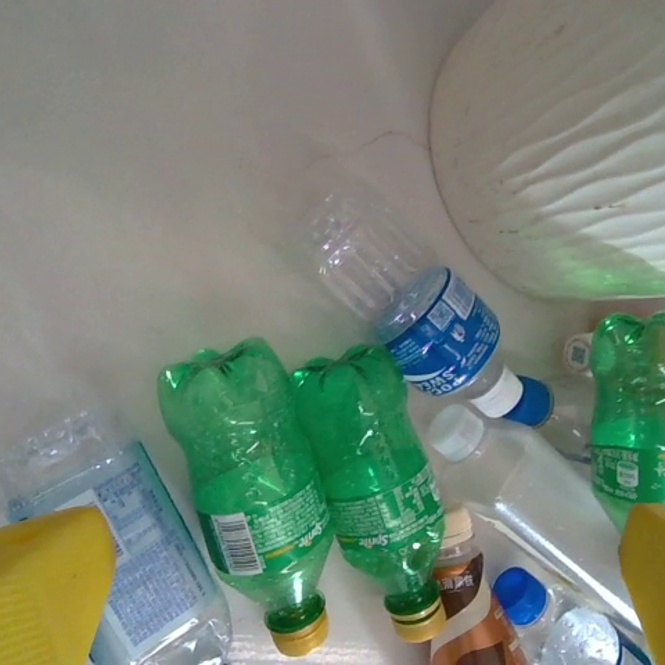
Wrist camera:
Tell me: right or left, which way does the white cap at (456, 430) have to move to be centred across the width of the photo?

left

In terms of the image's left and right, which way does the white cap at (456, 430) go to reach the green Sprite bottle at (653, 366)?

right

